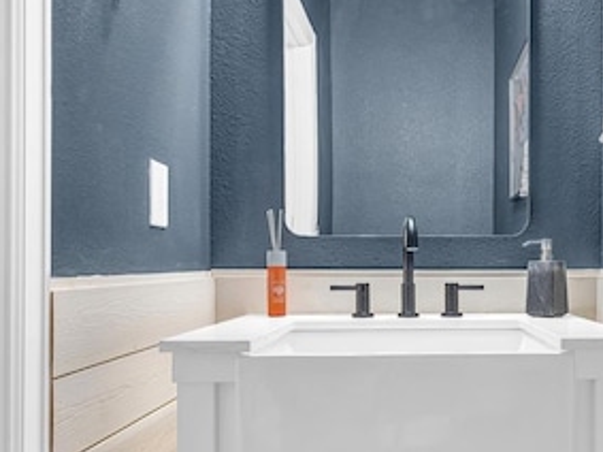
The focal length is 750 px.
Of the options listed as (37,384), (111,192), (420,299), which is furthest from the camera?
(420,299)

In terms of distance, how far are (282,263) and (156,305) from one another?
35 cm

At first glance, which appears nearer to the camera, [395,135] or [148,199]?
[148,199]

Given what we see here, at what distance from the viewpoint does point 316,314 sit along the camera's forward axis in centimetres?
176

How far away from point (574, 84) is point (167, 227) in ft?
3.32

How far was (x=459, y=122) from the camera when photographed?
176 centimetres

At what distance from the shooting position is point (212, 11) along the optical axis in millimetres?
1856

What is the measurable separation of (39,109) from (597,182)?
127cm

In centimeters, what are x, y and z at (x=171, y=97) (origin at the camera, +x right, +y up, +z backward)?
(-24, 25, -155)

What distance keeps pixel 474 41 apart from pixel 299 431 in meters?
1.11

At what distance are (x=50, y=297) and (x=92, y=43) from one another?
40 cm

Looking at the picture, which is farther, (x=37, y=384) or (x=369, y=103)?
(x=369, y=103)

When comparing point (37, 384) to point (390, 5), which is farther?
point (390, 5)

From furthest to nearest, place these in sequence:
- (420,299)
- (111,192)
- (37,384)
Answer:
(420,299) > (111,192) > (37,384)

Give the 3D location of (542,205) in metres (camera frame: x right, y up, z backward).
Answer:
(0.59, 0.05, -1.75)

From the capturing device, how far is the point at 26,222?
0.94 m

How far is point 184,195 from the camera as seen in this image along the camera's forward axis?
1.63 m

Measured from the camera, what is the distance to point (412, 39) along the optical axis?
179cm

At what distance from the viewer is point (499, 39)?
176 cm

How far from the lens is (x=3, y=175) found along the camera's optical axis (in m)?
0.93

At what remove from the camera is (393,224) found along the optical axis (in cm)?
178

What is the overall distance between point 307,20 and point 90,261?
931 millimetres

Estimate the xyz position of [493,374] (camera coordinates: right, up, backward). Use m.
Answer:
(0.27, -0.21, -1.02)
